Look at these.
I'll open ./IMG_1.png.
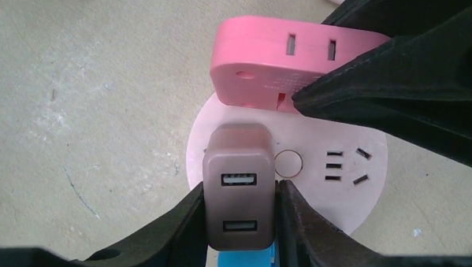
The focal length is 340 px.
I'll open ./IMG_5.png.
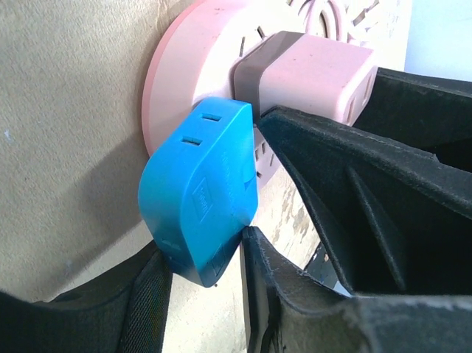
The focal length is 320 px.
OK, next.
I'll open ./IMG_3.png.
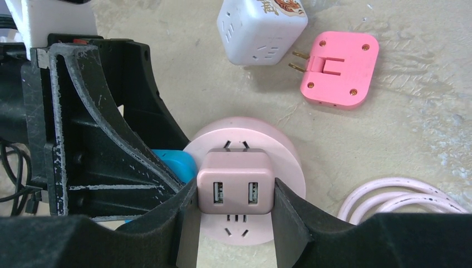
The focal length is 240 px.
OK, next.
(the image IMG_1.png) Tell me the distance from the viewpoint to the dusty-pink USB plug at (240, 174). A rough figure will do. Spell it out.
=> twelve centimetres
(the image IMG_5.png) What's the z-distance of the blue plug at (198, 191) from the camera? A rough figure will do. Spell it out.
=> nine centimetres
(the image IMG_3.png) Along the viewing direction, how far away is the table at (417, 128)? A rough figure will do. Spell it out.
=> nineteen centimetres
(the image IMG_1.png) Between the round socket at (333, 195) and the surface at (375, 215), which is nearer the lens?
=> the round socket at (333, 195)
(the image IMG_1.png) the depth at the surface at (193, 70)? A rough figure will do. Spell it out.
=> nineteen centimetres
